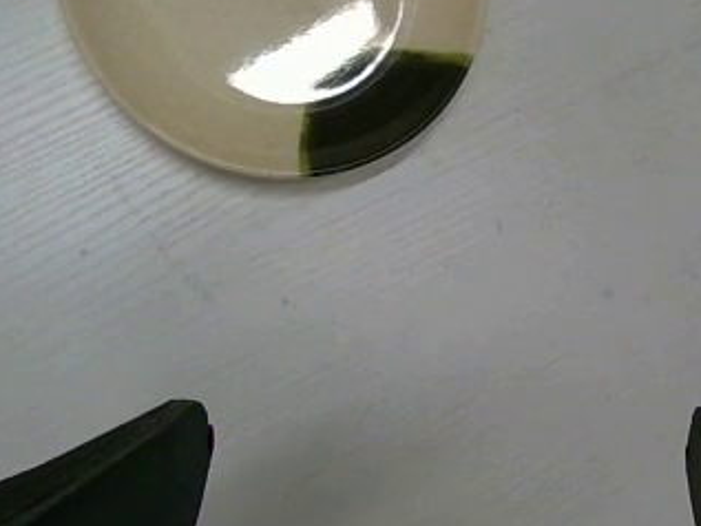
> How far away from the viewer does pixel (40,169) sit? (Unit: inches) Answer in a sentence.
From where the picture was taken, pixel (40,169) is about 12.9 in away.
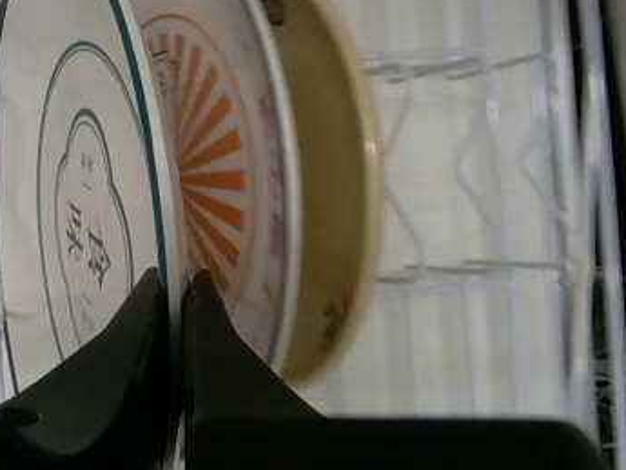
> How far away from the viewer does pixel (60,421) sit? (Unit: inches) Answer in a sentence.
From where the picture was taken, pixel (60,421) is about 2.8 in away.
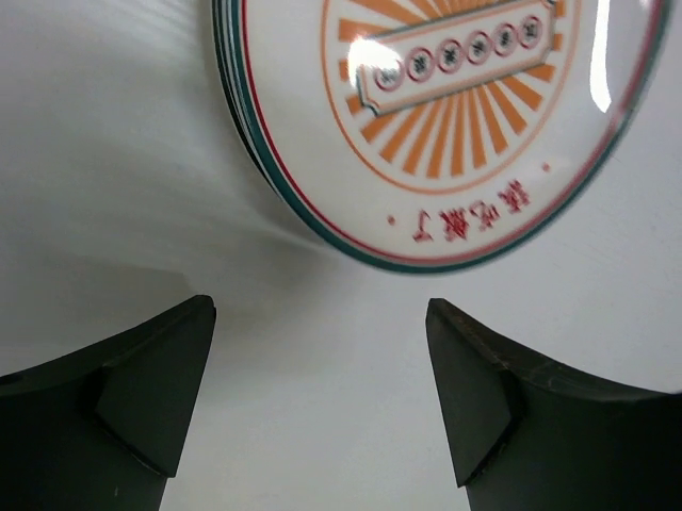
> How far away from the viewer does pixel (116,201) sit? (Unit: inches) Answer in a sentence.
From where the picture was taken, pixel (116,201) is about 5.6 in away.
